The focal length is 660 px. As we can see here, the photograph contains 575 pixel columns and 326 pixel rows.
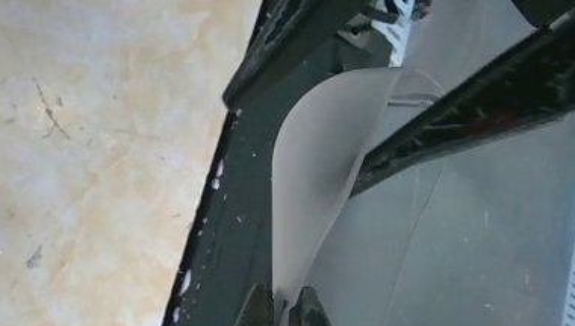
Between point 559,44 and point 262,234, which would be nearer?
point 559,44

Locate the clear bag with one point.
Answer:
[323, 158]

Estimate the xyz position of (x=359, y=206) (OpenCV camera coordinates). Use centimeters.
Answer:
(5.0, 3.1, 45.6)

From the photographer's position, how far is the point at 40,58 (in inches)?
12.17

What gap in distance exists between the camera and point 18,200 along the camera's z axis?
297mm

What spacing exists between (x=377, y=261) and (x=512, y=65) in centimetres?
34.8

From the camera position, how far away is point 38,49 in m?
0.31

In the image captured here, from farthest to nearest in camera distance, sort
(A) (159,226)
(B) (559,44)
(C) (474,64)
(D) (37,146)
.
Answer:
(C) (474,64)
(A) (159,226)
(D) (37,146)
(B) (559,44)

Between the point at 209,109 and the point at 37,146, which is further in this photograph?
the point at 209,109

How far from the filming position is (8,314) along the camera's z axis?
28.9cm

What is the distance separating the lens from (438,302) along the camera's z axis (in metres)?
0.52

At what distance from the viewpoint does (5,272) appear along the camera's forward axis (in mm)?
290

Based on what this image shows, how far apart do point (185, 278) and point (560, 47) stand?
269 mm

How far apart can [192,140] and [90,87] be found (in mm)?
66

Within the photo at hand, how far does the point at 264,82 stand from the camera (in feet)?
0.56

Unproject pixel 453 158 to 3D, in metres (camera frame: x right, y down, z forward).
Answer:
(0.137, -0.003, 0.543)

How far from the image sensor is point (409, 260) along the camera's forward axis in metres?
0.49

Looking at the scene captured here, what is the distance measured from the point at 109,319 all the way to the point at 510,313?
0.41 metres
